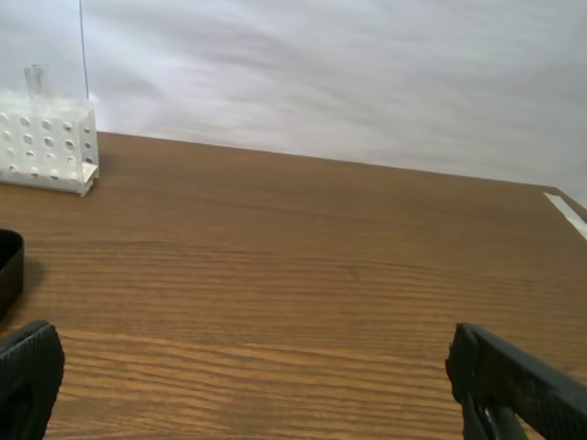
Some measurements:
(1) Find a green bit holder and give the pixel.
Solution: not in view
(2) At which pixel can you see a rack, and how far away, in cm?
Solution: (0,138), 39 cm
